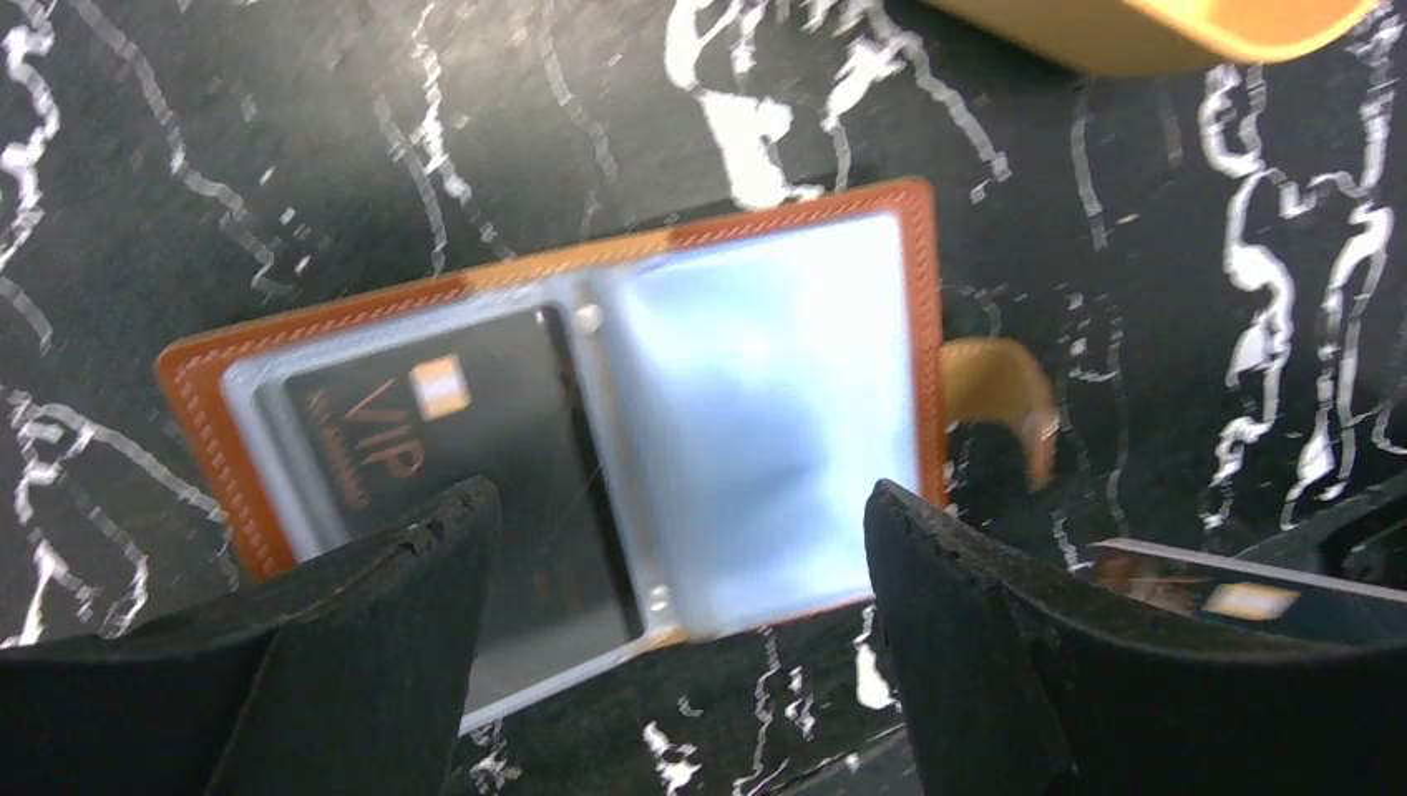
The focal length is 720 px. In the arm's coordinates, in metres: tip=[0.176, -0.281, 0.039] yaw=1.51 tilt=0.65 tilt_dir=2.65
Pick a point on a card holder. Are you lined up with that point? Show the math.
Card holder: pixel (676, 377)
Where the gripper would land if it went straight down: (664, 471)
Error right in the image ≈ 0.003 m
Error up in the image ≈ 0.021 m
Image right, in the arm's axes = (cos(yaw), sin(yaw)) = (cos(1.51), sin(1.51)) = (0.061, 0.998)
Image up, in the arm's axes = (-sin(yaw), cos(yaw)) = (-0.998, 0.061)
Move = error right × image right + error up × image up = 0.003 × (0.061, 0.998) + 0.021 × (-0.998, 0.061) = (-0.021, 0.004) m
New position = tip + move = (0.176, -0.281) + (-0.021, 0.004) = (0.155, -0.277) m
Distance to move = √((-0.021)² + 0.004²) = 0.021 m
Lined up (within 0.02 m)? 0.021 ≥ 0.02, so no
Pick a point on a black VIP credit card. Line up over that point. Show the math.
Black VIP credit card: pixel (452, 407)
Where the gripper would land if it went straight down: (664, 471)
Error right in the image ≈ -0.043 m
Error up in the image ≈ 0.018 m
Image right, in the arm's axes = (cos(yaw), sin(yaw)) = (cos(1.51), sin(1.51)) = (0.061, 0.998)
Image up, in the arm's axes = (-sin(yaw), cos(yaw)) = (-0.998, 0.061)
Move = error right × image right + error up × image up = -0.043 × (0.061, 0.998) + 0.018 × (-0.998, 0.061) = (-0.021, -0.042) m
New position = tip + move = (0.176, -0.281) + (-0.021, -0.042) = (0.155, -0.323) m
Distance to move = √((-0.021)² + (-0.042)²) = 0.047 m
Lined up before moving (within 0.02 m)? 0.047 ≥ 0.02, so no
